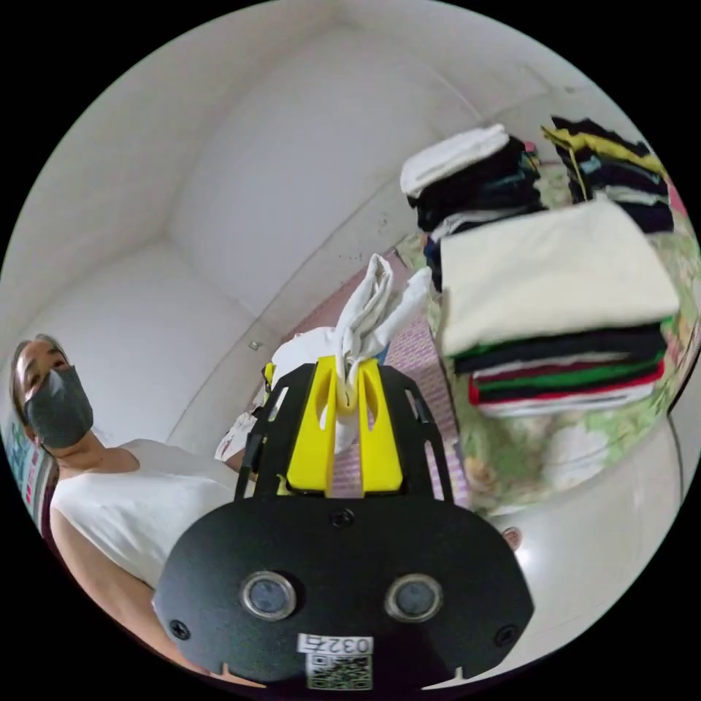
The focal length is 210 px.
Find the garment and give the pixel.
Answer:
(369, 315)

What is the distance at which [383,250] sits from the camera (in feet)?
5.286

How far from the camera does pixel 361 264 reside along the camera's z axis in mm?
1727

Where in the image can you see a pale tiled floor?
[605, 533]

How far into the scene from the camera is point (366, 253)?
1647 millimetres

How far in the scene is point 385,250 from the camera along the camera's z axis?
5.280 feet
